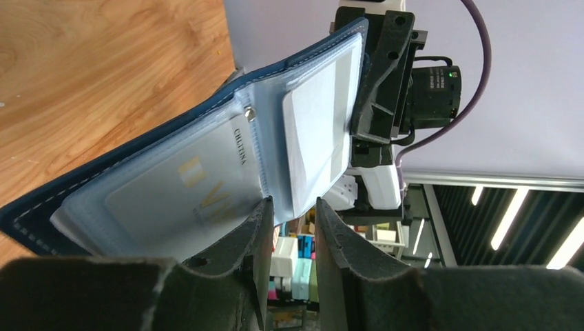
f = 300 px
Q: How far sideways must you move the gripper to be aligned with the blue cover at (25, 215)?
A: left: 0.071 meters
